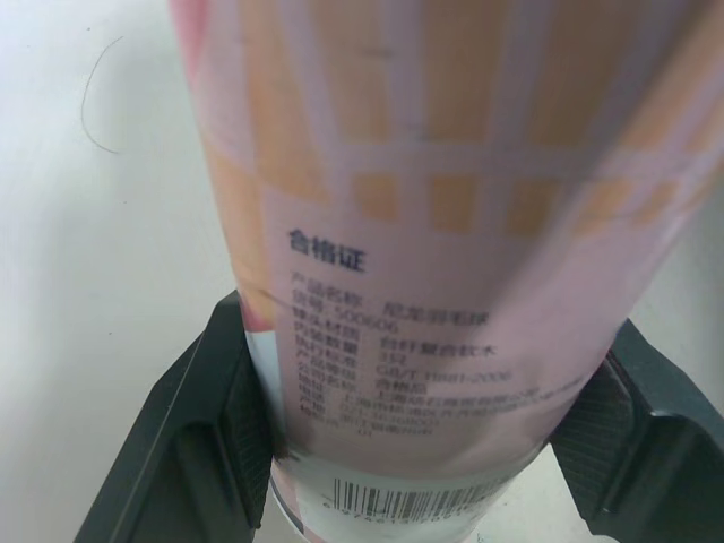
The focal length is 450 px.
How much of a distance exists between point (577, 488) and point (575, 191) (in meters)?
0.050

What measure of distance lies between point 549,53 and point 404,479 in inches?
2.09

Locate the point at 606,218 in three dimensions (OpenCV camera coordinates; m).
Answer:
(0.027, -0.006, 0.048)

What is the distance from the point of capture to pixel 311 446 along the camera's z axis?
2.44 inches

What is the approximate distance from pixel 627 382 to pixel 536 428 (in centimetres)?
1.4

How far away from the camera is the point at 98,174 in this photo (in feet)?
0.515

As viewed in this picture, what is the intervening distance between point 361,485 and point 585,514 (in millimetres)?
36

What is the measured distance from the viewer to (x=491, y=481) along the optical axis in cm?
6.5

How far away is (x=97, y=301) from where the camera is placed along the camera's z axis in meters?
0.138

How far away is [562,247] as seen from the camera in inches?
1.92

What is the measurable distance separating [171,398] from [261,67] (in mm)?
43

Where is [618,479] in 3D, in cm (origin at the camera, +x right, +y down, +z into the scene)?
(3.6, 2.9, 6.2)

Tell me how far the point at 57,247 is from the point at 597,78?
6.49 inches

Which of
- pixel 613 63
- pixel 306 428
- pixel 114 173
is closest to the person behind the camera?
pixel 613 63

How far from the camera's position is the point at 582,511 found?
6.9 centimetres

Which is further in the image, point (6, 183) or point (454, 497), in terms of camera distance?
point (6, 183)

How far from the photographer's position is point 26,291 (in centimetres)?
14.2

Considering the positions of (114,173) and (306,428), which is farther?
(114,173)

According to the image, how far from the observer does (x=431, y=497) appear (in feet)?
0.207

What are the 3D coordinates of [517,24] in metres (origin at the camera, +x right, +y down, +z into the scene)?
(0.013, -0.021, 0.037)

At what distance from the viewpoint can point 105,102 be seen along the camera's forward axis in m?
0.168

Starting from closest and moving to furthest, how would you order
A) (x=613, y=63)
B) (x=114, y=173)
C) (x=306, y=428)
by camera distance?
1. (x=613, y=63)
2. (x=306, y=428)
3. (x=114, y=173)

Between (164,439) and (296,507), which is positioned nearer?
(164,439)
